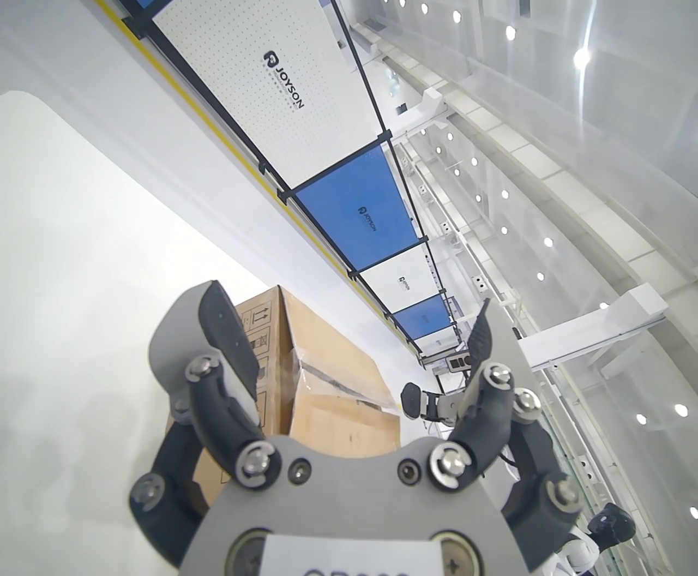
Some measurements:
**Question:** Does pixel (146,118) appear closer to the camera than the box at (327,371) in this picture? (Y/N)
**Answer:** N

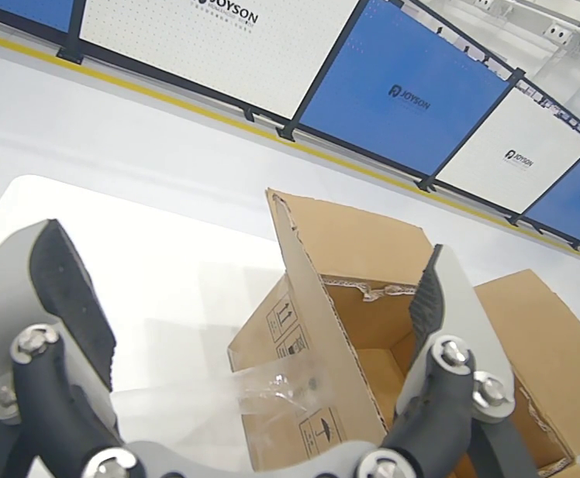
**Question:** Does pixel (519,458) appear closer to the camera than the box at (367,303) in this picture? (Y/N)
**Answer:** Y

